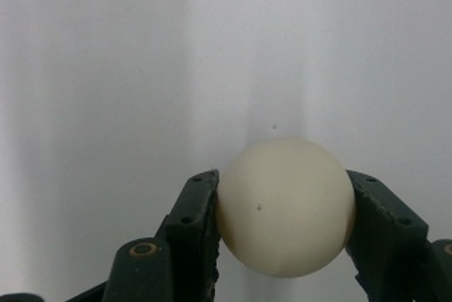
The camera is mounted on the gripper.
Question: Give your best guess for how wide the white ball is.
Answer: Around 3.5 cm

